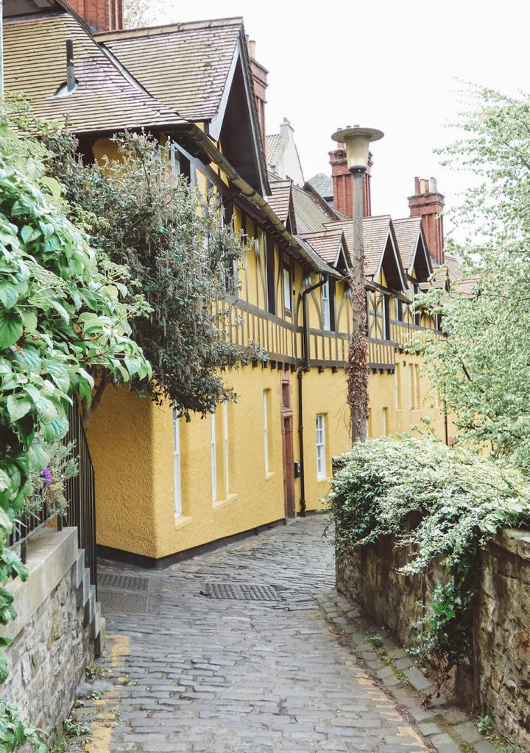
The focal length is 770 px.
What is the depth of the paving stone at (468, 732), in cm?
490.0
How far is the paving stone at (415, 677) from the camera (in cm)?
602.3
